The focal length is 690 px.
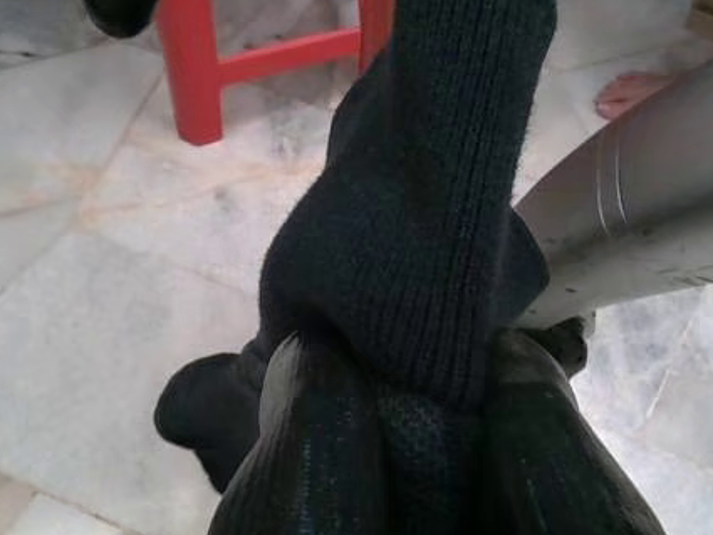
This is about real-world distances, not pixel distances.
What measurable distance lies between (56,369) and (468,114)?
0.873 m

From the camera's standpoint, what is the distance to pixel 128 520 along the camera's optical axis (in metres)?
0.762

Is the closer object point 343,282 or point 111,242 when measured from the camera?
point 343,282

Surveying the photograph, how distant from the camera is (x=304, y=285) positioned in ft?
0.269

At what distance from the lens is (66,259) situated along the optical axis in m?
0.908

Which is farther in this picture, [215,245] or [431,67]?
[215,245]

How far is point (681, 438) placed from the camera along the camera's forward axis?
32.51 inches

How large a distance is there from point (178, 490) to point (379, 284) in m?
0.782

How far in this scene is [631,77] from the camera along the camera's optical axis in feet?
3.430

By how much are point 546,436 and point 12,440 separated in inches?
34.47

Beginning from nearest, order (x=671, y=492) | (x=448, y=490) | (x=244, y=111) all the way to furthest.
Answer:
1. (x=448, y=490)
2. (x=671, y=492)
3. (x=244, y=111)

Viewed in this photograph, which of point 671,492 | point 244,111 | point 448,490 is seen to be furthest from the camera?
point 244,111

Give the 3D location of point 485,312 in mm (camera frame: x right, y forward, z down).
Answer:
(14, 72, 5)

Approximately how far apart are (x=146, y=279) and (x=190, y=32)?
31.8 centimetres

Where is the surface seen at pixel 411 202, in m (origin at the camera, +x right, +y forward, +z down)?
(0.006, 0.074, -0.007)

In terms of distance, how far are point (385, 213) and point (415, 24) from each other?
2.0 centimetres

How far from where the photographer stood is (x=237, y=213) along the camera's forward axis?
954 mm

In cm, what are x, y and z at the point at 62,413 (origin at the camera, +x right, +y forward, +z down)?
(-35.8, 81.6, 17.8)

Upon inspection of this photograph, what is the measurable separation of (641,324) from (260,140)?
1.935 ft

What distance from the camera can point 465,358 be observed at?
7.0cm

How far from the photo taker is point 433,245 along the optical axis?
73 millimetres

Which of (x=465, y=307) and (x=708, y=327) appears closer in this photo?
(x=465, y=307)

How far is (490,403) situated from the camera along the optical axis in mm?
68
